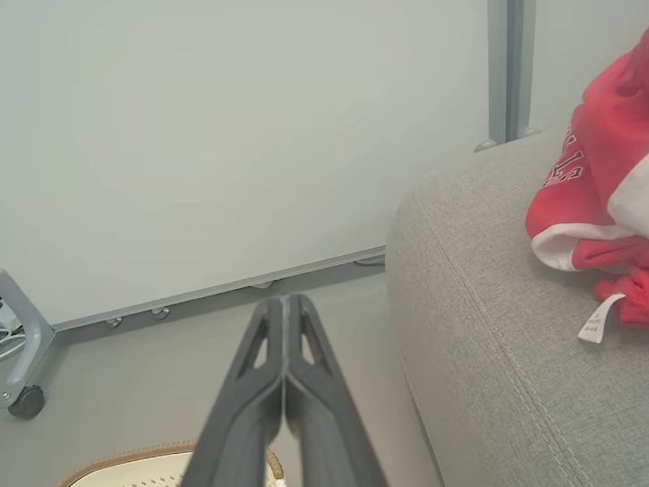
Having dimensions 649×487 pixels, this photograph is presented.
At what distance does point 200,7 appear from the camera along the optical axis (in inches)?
24.72

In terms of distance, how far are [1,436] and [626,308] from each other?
98.6 cm

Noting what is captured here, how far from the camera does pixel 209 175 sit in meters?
0.76

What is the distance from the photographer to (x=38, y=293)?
0.84 m

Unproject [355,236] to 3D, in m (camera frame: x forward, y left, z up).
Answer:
(0.869, -0.060, 0.012)

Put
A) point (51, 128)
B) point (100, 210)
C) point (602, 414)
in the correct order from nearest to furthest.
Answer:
point (602, 414)
point (51, 128)
point (100, 210)

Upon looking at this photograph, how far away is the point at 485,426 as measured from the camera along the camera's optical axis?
0.29m

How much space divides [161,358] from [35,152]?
442mm

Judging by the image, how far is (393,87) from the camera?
0.73m

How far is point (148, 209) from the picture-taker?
2.549 ft

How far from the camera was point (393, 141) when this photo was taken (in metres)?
0.78

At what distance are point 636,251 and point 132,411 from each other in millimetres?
773

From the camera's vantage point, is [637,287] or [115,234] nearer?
[637,287]

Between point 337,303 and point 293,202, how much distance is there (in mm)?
227

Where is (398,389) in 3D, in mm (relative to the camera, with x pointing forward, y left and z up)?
(690, -116, -231)

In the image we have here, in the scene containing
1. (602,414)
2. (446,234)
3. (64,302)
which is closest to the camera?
(602,414)

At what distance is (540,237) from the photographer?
0.996ft

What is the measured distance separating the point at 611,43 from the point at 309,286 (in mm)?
662

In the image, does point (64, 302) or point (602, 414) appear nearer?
point (602, 414)

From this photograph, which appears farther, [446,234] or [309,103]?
[309,103]

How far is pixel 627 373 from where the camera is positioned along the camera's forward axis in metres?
0.25

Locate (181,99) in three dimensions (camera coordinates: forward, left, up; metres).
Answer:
(0.689, 0.226, 0.226)

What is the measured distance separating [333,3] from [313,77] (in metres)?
0.10
